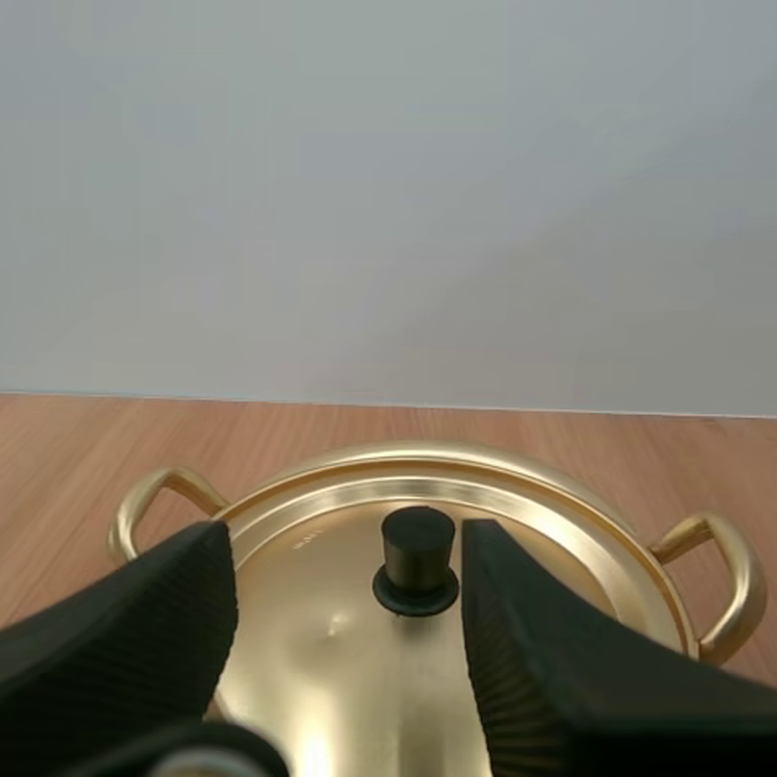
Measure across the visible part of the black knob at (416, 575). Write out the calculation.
True size ≈ 3.4 cm
Endpoints: (416, 507), (416, 615)
Size in the image = 615 − 507 = 108 px
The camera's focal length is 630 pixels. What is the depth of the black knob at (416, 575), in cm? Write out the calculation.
Depth = focal length × true size / size in the image = 630 × 3.4 / 108 = 19.8 cm
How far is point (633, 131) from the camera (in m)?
0.350
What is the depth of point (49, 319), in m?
0.419
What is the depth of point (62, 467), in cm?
37.7
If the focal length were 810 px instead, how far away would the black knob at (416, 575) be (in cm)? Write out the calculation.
Depth = focal length × true size / size in the image = 810 × 3.4 / 108 = 25.5 cm
